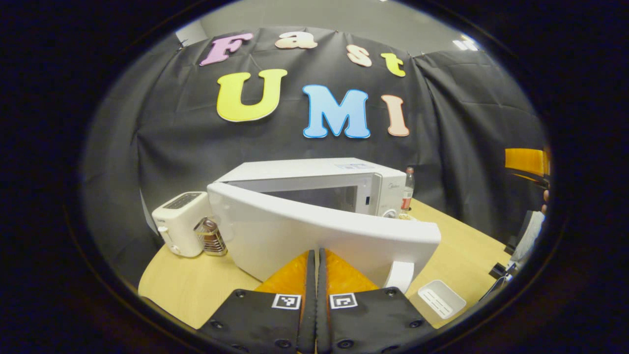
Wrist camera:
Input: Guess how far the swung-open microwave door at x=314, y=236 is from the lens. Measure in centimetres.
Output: Around 14.7 centimetres.
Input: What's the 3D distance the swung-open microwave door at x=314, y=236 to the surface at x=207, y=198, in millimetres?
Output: Around 530 millimetres.
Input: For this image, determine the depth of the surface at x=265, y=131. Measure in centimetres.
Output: Around 65.0 centimetres.
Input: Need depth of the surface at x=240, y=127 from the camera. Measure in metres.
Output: Around 0.607 metres.
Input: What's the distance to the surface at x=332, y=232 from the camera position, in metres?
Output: Around 0.137 metres.
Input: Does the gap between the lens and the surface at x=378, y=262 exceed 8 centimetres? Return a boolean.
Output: True
